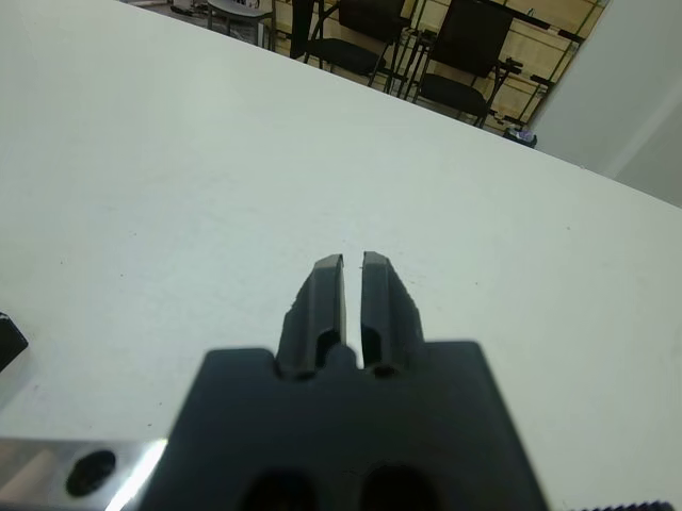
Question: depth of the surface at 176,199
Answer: Around 0.218 meters

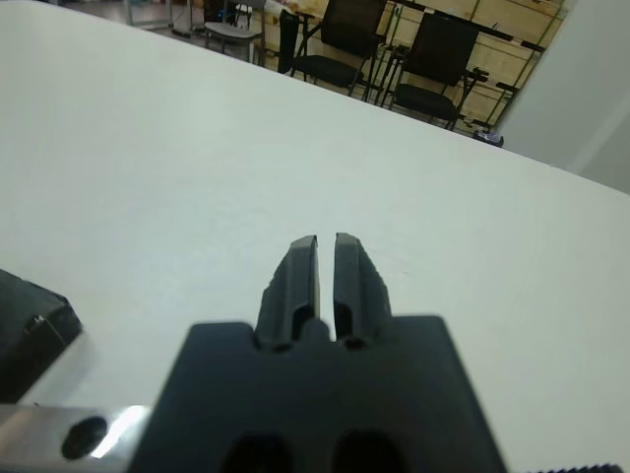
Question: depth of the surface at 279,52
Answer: Around 2.150 meters

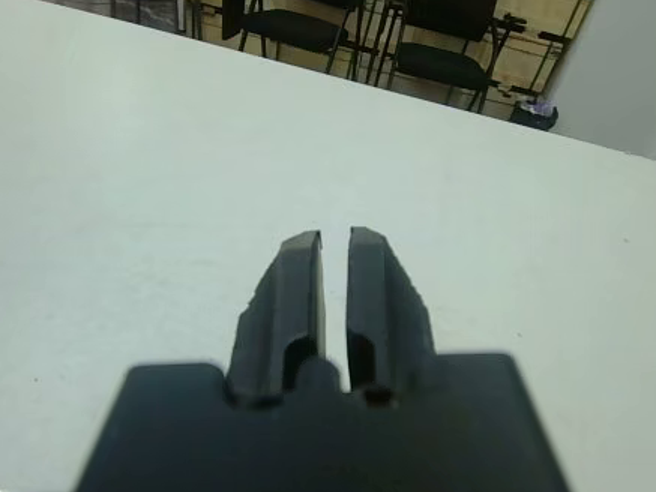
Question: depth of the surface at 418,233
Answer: Around 0.307 meters

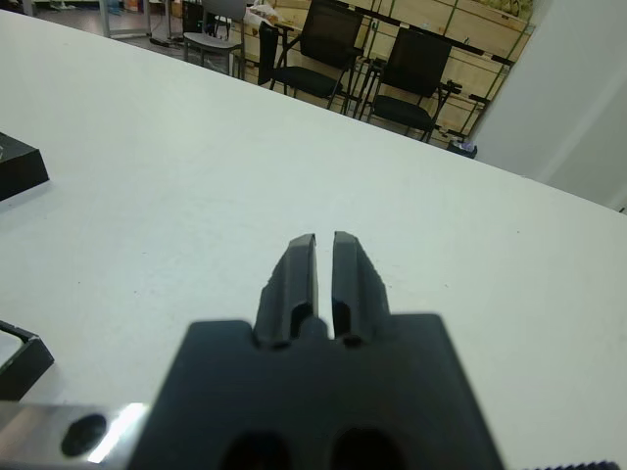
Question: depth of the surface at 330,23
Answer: Around 1.976 meters

